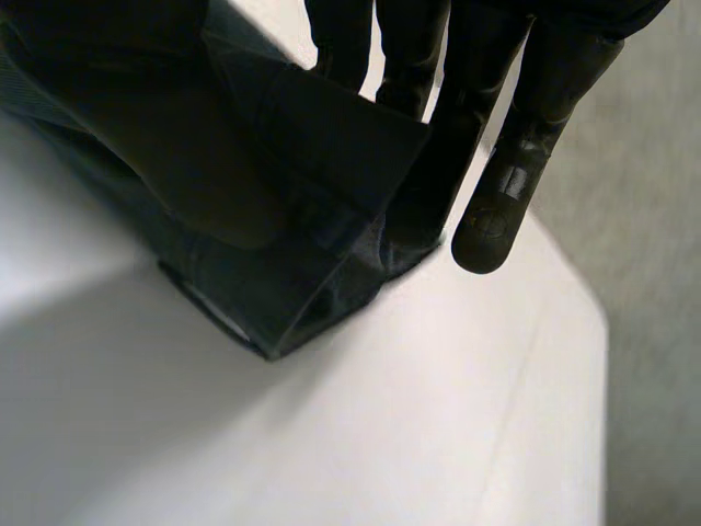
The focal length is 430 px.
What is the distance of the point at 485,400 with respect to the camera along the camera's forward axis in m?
0.382

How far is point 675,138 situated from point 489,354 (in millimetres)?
387

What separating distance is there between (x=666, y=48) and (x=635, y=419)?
0.546 meters

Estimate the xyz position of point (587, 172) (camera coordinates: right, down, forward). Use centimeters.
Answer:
(33.5, -12.1, 59.6)

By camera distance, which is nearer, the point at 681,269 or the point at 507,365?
the point at 507,365

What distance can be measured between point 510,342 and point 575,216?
0.944 ft

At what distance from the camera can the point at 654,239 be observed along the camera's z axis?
1.919ft

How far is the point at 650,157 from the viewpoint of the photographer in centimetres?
55.4

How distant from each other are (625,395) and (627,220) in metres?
0.290

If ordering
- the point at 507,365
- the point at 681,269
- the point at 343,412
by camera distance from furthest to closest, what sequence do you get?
the point at 681,269, the point at 507,365, the point at 343,412

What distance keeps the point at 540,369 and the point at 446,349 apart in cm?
15.7

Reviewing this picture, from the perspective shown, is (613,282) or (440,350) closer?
(440,350)

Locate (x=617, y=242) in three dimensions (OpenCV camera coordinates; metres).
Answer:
(0.385, -0.024, 0.609)

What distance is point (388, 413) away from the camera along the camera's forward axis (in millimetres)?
311

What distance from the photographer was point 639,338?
64.0 centimetres

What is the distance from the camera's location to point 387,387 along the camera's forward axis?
319 millimetres

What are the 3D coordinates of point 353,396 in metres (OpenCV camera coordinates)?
(0.005, 0.094, 0.298)

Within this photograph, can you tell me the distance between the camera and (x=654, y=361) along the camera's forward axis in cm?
64.1

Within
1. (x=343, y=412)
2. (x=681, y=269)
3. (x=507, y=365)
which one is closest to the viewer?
(x=343, y=412)

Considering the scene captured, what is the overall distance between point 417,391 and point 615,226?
445mm

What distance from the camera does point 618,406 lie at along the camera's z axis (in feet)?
2.282

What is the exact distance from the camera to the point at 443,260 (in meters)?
0.417
